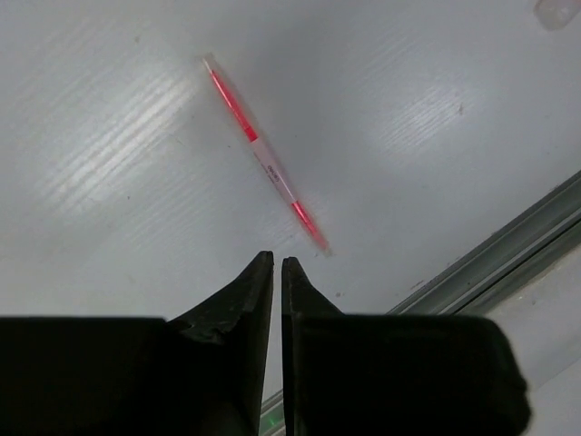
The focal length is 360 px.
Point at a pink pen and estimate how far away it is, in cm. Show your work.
Position in the image: (263, 152)
Endpoints: (204, 58), (325, 252)
Span in the image = √((325 − 204)² + (252 − 58)²) = 229 px
Physical span ≈ 14.9 cm
Distance = focal length × physical span / span in the image = 360 × 14.9 / 229 = 23.4 cm
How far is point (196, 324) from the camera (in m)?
0.075
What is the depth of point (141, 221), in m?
0.227
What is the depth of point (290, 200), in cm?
24.1
